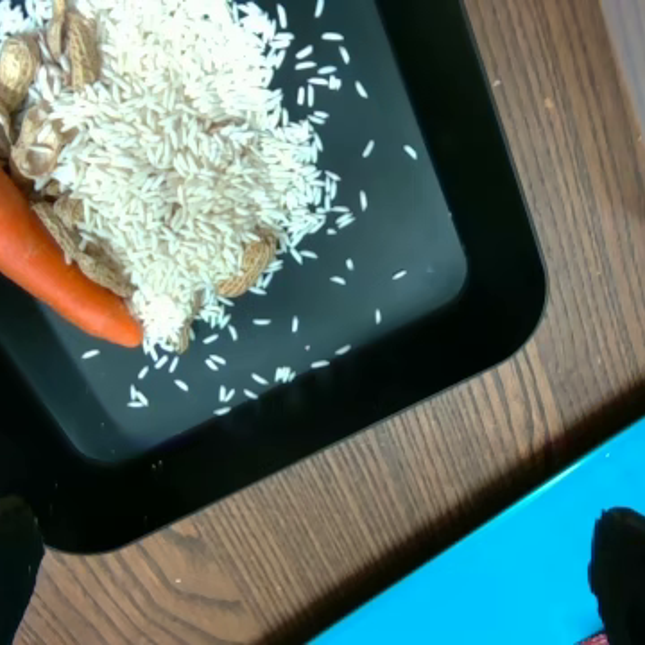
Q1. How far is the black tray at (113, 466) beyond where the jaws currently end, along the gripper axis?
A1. The axial distance from the jaws to the black tray at (113, 466) is 10.3 cm.

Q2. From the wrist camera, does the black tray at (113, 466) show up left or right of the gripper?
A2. In this image, the black tray at (113, 466) sits on the gripper's left.

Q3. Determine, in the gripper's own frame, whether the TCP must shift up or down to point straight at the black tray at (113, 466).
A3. To aim directly at the black tray at (113, 466), the end effector must shift, in its own frame, down.

